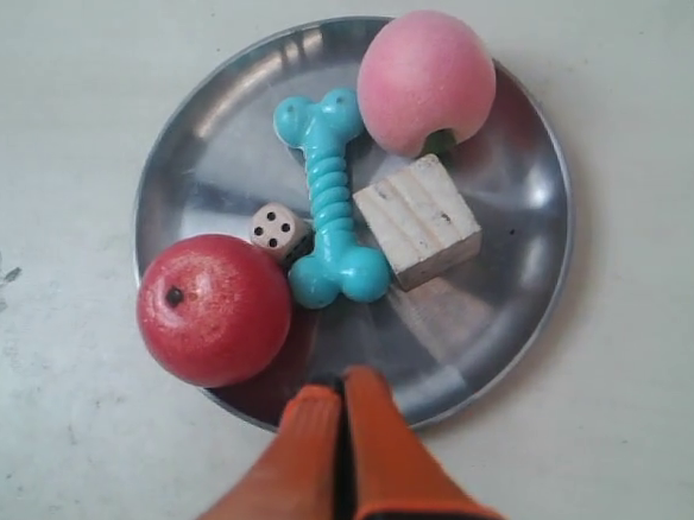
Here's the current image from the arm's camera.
1. How far forward along the approach axis does the plate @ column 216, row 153 sit relative to the gripper's fingertips?
~28.6 cm
2. The plate — how much sideways and how much up or down to line up?
left by 8.2 cm, then up by 0.3 cm
3. Please report the left/right offset of the white die from the gripper.
left by 3.6 cm
4. How far forward of the tool tip is the white die, along the tool axis?
~21.6 cm
